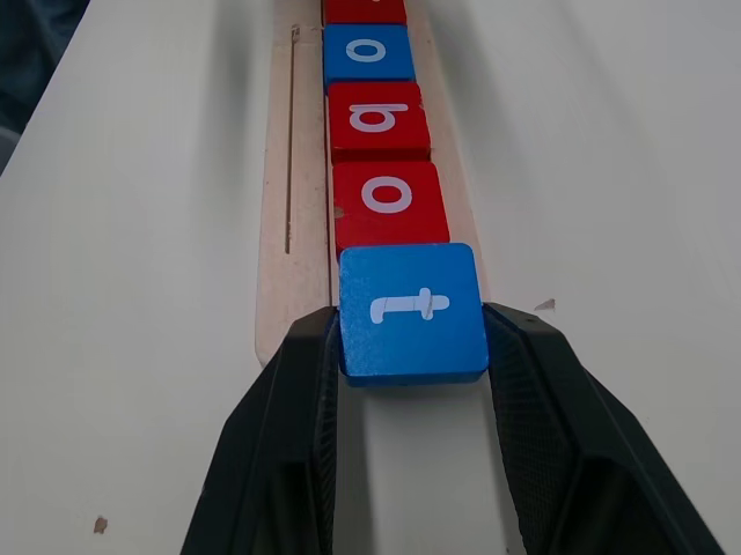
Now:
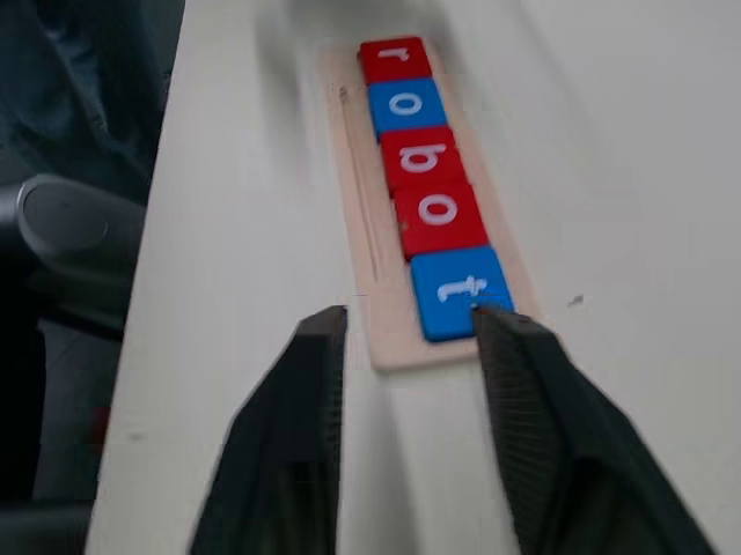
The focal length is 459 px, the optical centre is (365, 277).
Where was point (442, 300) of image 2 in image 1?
[377, 320]
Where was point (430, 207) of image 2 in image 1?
[382, 196]
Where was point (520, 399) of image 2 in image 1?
on the gripper
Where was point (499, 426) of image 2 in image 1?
on the gripper
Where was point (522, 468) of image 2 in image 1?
on the gripper
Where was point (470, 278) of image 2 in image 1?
[424, 292]
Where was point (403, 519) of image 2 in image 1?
out of view
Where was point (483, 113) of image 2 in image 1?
[471, 91]
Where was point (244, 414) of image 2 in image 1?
on the gripper
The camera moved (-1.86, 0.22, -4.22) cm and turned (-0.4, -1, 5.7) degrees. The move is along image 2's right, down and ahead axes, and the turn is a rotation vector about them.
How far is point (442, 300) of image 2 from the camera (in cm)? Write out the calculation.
Same point in image 1: (377, 320)
Lens distortion: small
With the camera's turn undone = (377, 320) rotated by (0.4, 1, -5.7) degrees = (389, 315)
Disparity in x = 389 - 442 = -53 px
Pixels from centre = 389 - 365 = 24 px
Depth = (focal length · move right - pixels from centre · move ahead) / disparity = (459 · (-1.86) - 24 · (-4.22)) / (-53) = (-853.74 - (-101.28)) / (-53) = -752.46 / (-53) = 14.2 cm
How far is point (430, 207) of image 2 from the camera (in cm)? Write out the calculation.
Same point in image 1: (382, 196)
Lens distortion: small
With the camera's turn undone = (382, 196) rotated by (0.4, 1, -5.7) degrees = (382, 191)
Disparity in x = 382 - 430 = -48 px
Pixels from centre = 382 - 365 = 17 px
Depth = (focal length · move right - pixels from centre · move ahead) / disparity = (459 · (-1.86) - 17 · (-4.22)) / (-48) = (-853.74 - (-71.74)) / (-48) = -782 / (-48) = 16.3 cm
